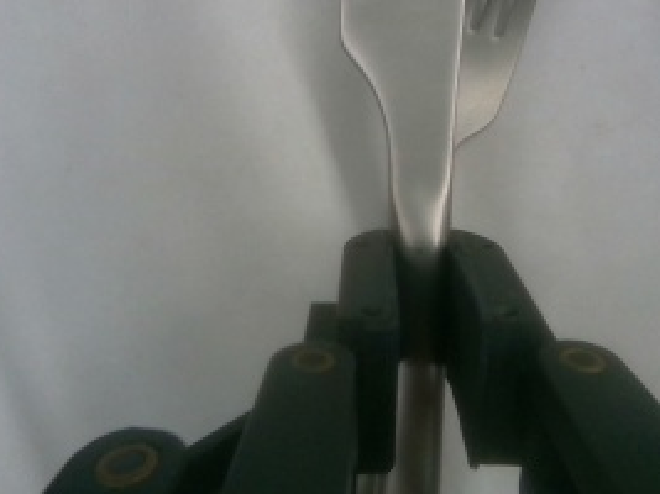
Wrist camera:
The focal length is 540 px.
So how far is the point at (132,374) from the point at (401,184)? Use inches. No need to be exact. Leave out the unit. 3
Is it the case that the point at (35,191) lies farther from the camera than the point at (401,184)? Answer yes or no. Yes.
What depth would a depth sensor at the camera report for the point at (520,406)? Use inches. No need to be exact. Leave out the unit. 3
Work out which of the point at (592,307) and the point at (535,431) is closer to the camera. point at (535,431)
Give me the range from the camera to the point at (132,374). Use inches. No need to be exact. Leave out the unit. 5
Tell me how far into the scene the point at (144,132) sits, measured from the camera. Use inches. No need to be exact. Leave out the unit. 5
